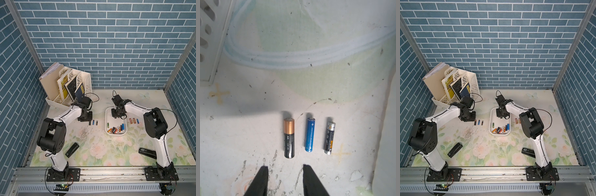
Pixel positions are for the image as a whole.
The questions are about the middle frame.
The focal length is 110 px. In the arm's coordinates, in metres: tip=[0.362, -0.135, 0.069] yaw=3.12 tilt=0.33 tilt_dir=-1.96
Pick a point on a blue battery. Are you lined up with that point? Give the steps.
Blue battery: pixel (310, 134)
Spot straight below the gripper: (281, 135)
Offset right in the image ≈ 0.037 m
Offset up in the image ≈ 0.003 m
Image right, in the arm's axes = (cos(yaw), sin(yaw)) = (cos(3.12), sin(3.12)) = (-1.000, 0.022)
Image up, in the arm's axes = (-sin(yaw), cos(yaw)) = (-0.022, -1.000)
Move = offset right × image right + offset up × image up = 0.037 × (-1.000, 0.022) + 0.003 × (-0.022, -1.000) = (-0.037, -0.002) m
Goal = tip + move = (0.362, -0.135) + (-0.037, -0.002) = (0.325, -0.137) m
Distance to move = √((-0.037)² + (-0.002)²) = 0.037 m
Lined up (within 0.02 m)? 0.037 ≥ 0.02, so no
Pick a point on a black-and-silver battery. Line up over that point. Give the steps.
Black-and-silver battery: pixel (329, 138)
Spot straight below the gripper: (281, 135)
Offset right in the image ≈ 0.065 m
Offset up in the image ≈ -0.003 m
Image right, in the arm's axes = (cos(yaw), sin(yaw)) = (cos(3.12), sin(3.12)) = (-1.000, 0.022)
Image up, in the arm's axes = (-sin(yaw), cos(yaw)) = (-0.022, -1.000)
Move = offset right × image right + offset up × image up = 0.065 × (-1.000, 0.022) + (-0.003) × (-0.022, -1.000) = (-0.065, 0.004) m
Goal = tip + move = (0.362, -0.135) + (-0.065, 0.004) = (0.297, -0.131) m
Distance to move = √((-0.065)² + 0.004²) = 0.065 m
Lined up before the move (within 0.02 m)? 0.065 ≥ 0.02, so no
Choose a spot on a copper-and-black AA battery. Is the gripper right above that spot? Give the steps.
Copper-and-black AA battery: pixel (289, 138)
Spot straight below the gripper: (281, 135)
Offset right in the image ≈ 0.009 m
Offset up in the image ≈ 0.001 m
Image right, in the arm's axes = (cos(yaw), sin(yaw)) = (cos(3.12), sin(3.12)) = (-1.000, 0.022)
Image up, in the arm's axes = (-sin(yaw), cos(yaw)) = (-0.022, -1.000)
Move = offset right × image right + offset up × image up = 0.009 × (-1.000, 0.022) + 0.001 × (-0.022, -1.000) = (-0.009, -0.001) m
Goal = tip + move = (0.362, -0.135) + (-0.009, -0.001) = (0.353, -0.136) m
Distance to move = √((-0.009)² + (-0.001)²) = 0.009 m
Lined up (within 0.02 m)? 0.009 < 0.02, so yes
